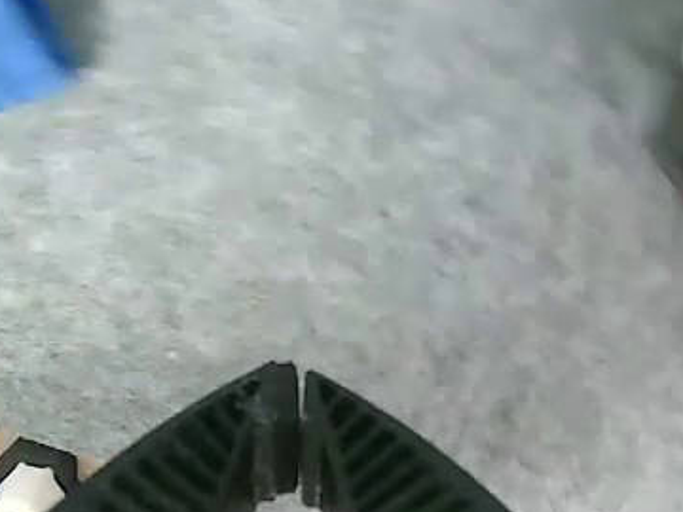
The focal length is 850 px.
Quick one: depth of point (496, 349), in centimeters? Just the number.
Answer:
21.4
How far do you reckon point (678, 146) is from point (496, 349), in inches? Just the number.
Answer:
2.9
